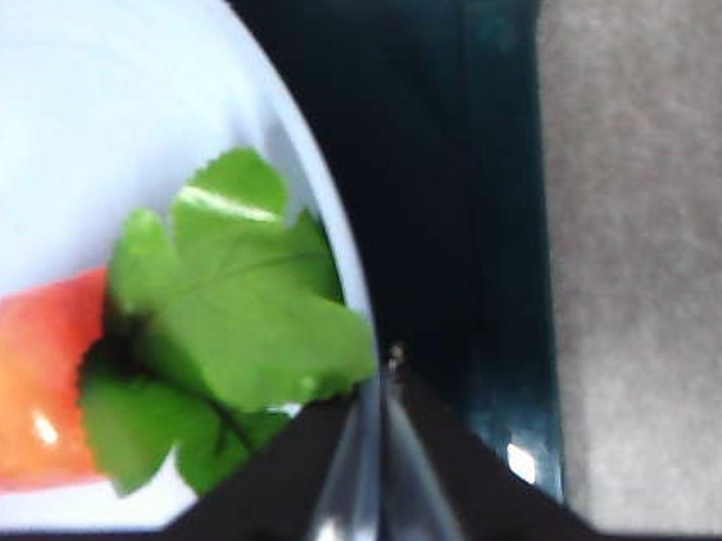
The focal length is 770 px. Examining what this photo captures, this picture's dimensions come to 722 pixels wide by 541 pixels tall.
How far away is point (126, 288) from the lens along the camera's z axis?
0.406 feet

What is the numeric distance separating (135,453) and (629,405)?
8.4 centimetres

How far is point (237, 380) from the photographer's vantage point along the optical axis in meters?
0.109

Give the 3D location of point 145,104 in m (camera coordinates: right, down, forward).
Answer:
(-0.045, -0.034, 0.159)

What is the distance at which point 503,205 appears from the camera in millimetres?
135

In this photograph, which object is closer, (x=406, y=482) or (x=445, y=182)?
(x=406, y=482)

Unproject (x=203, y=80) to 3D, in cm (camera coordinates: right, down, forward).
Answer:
(-3.0, -3.7, 14.7)

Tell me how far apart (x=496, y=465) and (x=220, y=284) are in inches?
1.83

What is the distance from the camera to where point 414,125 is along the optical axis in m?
0.141

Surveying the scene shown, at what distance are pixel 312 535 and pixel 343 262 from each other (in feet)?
0.132

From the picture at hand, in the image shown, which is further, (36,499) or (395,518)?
(36,499)

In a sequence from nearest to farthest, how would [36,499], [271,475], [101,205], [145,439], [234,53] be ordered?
[271,475], [145,439], [234,53], [101,205], [36,499]

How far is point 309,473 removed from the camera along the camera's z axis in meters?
0.093

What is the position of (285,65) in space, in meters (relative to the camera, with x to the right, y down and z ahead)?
(-0.015, -0.040, 0.150)

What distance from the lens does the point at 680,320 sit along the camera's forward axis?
132 mm

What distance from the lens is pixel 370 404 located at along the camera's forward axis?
0.375 feet

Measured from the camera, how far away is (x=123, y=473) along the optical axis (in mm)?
113

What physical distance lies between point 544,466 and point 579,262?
1.46 inches

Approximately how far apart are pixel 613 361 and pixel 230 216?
7.3 centimetres

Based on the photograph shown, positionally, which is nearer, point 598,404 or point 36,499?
point 598,404

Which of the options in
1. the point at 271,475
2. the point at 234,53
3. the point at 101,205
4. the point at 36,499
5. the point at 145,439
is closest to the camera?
the point at 271,475

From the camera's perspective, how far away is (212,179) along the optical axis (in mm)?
112

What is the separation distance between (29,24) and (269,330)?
10.2 cm
